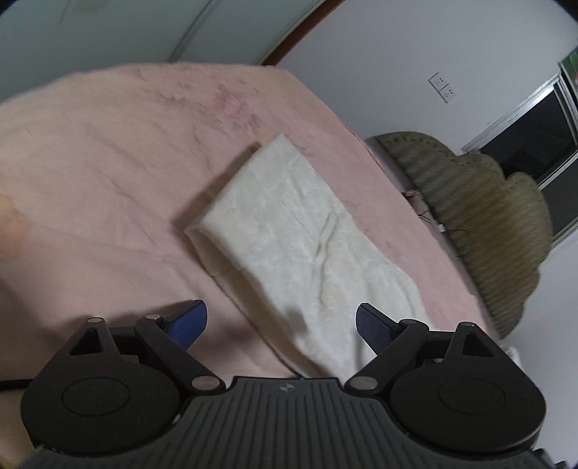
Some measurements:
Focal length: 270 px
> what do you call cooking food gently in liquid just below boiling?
Simmering
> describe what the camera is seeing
A black two-fingered gripper faces a piece of beige fabric lying on a pink-covered bed, with an olive padded headboard and a pale wall behind.
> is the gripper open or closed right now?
Open
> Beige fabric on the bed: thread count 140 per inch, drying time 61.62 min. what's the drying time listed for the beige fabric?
The beige fabric's drying time is listed as 61.62 min.
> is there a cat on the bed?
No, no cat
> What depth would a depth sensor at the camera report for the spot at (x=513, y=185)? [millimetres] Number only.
1229
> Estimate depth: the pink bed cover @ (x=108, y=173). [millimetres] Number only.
137
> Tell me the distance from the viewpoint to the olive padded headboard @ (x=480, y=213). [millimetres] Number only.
1399
